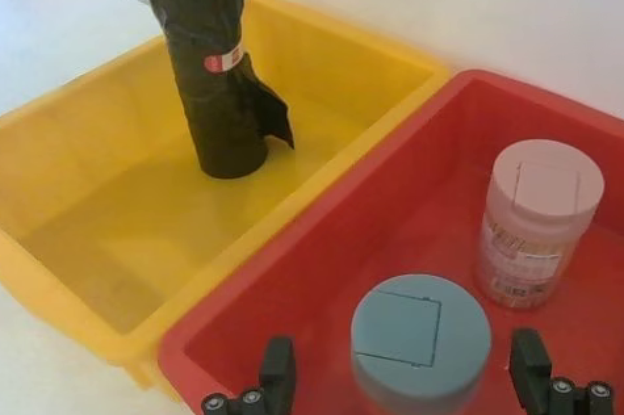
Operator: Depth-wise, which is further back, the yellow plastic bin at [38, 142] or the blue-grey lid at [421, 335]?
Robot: The yellow plastic bin
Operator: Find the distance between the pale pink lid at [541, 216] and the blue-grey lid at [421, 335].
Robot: 8.1 centimeters
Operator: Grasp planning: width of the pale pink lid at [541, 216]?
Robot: 4.7 centimeters
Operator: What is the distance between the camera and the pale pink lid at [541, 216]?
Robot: 22.1 centimeters
